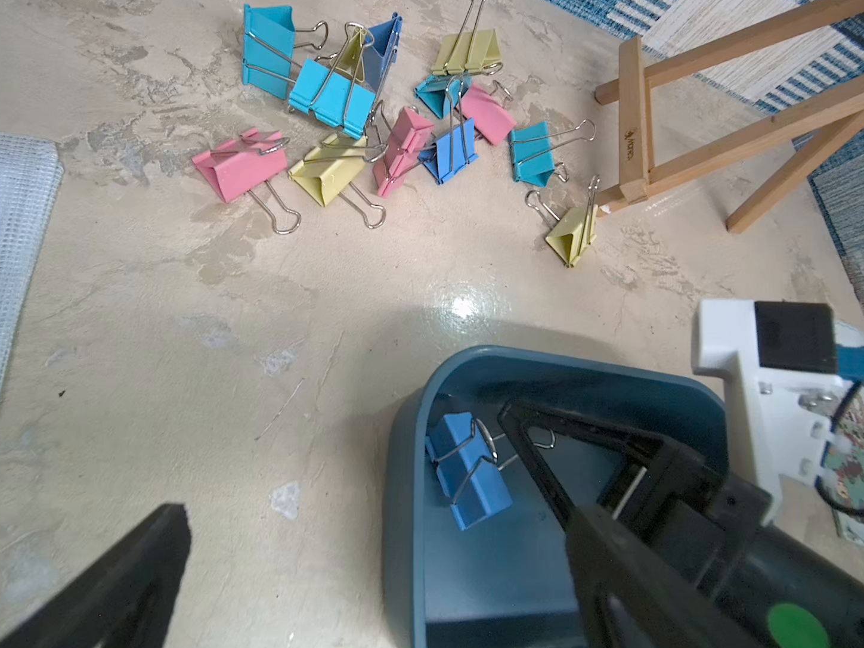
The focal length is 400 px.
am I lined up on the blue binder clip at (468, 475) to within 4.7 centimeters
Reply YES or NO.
NO.
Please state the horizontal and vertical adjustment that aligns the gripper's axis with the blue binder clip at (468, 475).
It's 47 millimeters to the right and 93 millimeters down in the gripper's frame.
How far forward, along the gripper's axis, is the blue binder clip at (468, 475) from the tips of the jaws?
92 millimeters along the approach axis.
